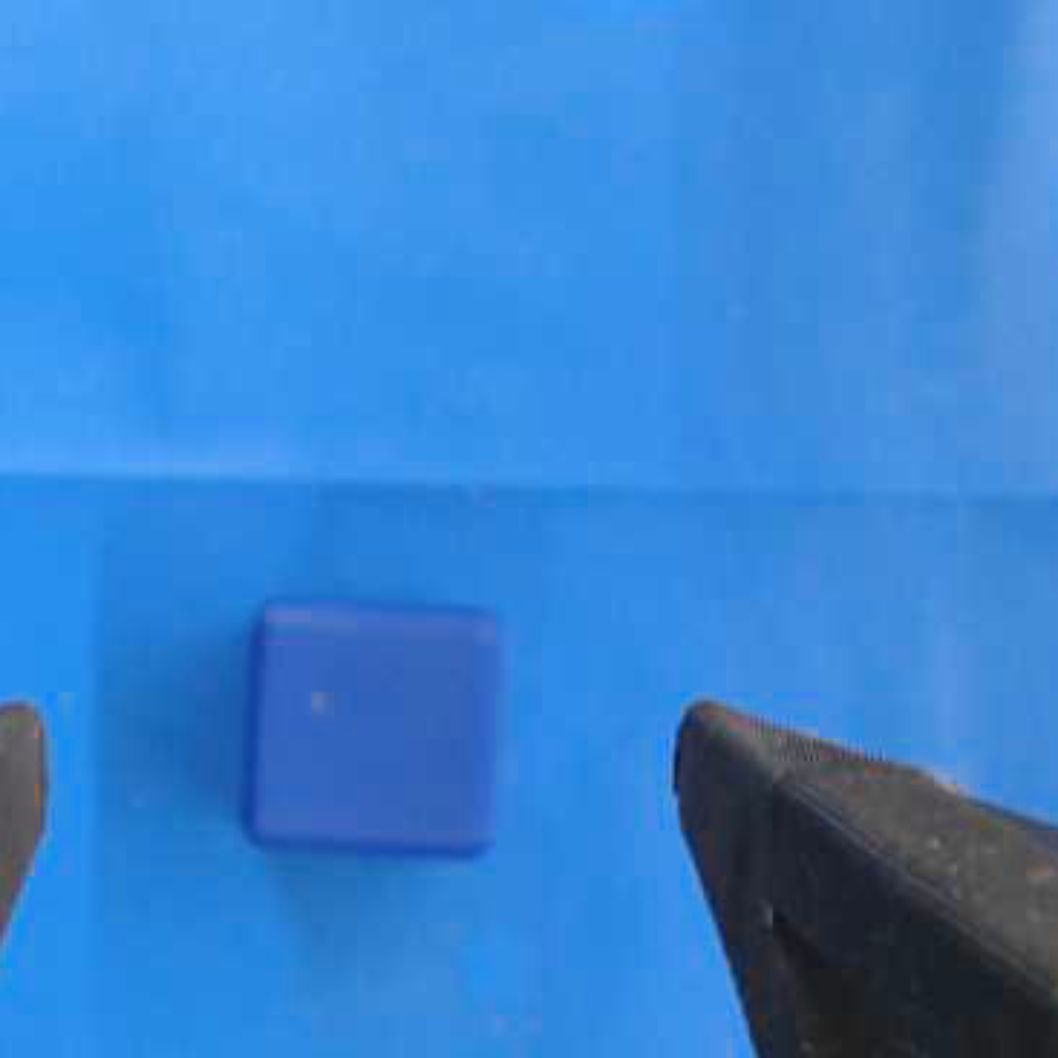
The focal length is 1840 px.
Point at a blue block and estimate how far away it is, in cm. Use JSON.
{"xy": [373, 730], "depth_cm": 29.0}
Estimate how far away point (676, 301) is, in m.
0.336
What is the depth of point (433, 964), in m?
0.332
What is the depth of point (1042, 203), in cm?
33.8
